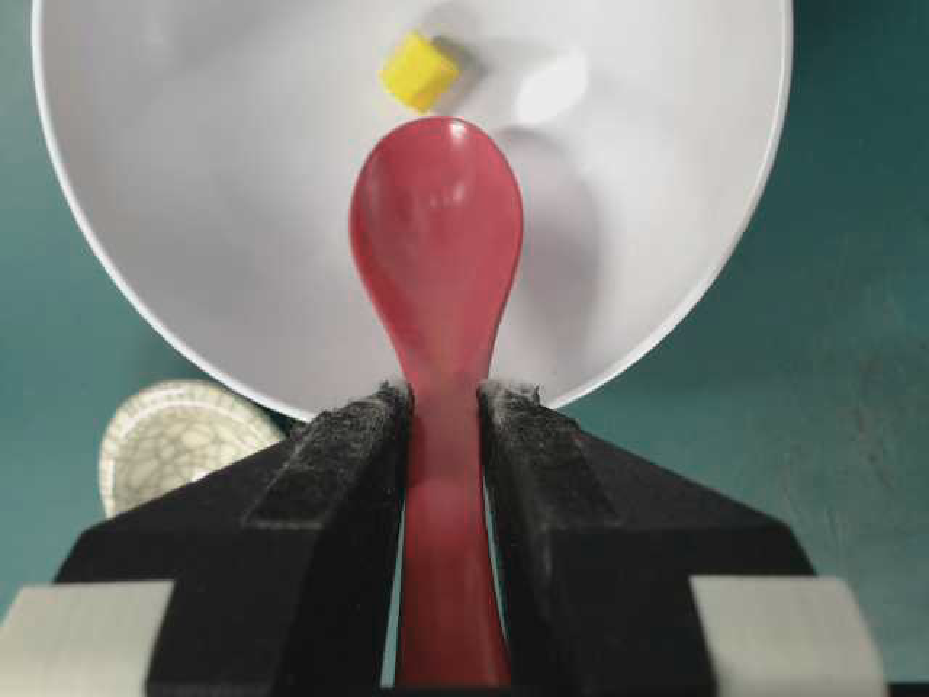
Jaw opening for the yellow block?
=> approx. 14 mm
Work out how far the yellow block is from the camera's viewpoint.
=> approx. 209 mm
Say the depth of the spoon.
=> approx. 178 mm
